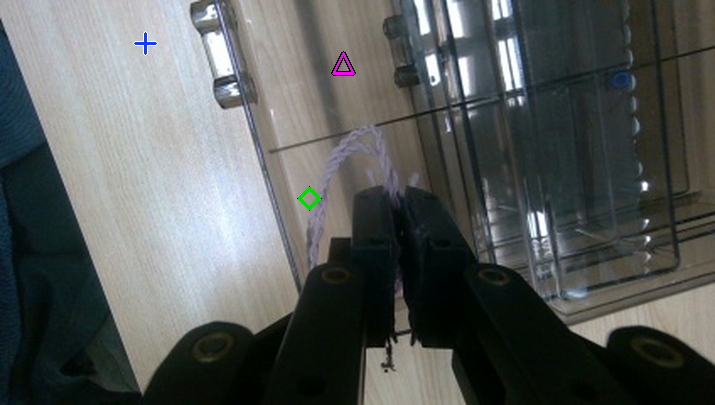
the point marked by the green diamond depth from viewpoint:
21.7cm
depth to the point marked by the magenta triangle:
20.5cm
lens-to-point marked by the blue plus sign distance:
19.6cm
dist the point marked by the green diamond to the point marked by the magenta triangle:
7.9cm
